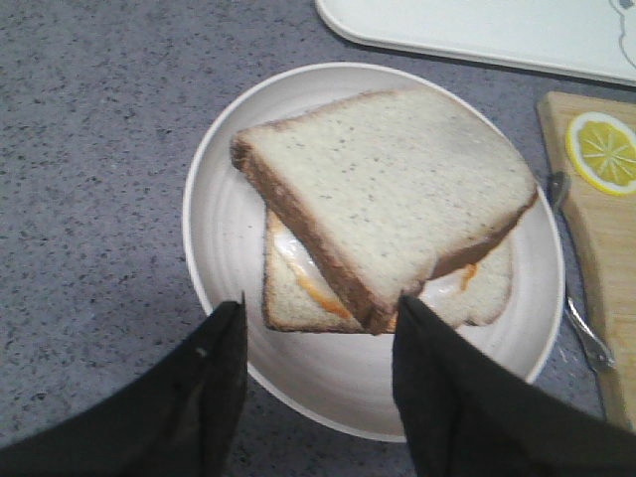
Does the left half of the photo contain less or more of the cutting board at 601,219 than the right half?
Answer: less
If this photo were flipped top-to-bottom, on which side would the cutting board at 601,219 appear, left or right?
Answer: right
